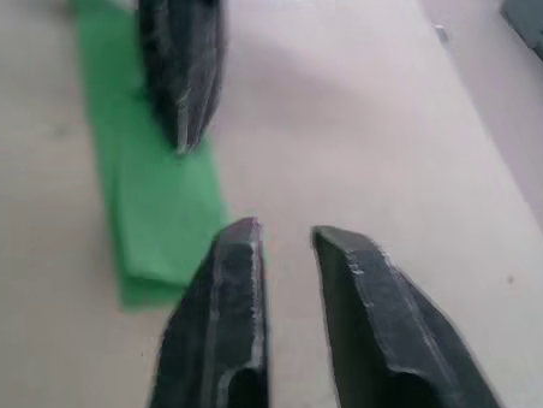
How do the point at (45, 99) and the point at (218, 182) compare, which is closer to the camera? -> The point at (45, 99).
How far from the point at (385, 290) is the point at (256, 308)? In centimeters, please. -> 2.0 cm.
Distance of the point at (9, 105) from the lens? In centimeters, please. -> 13.8 cm.
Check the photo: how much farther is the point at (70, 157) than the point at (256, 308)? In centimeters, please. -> 7.3 cm.
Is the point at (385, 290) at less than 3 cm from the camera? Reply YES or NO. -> NO.
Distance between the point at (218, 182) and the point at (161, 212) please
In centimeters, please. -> 2.7 cm.
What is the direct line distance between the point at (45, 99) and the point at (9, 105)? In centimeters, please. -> 1.1 cm.
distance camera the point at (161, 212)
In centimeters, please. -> 15.0 cm.
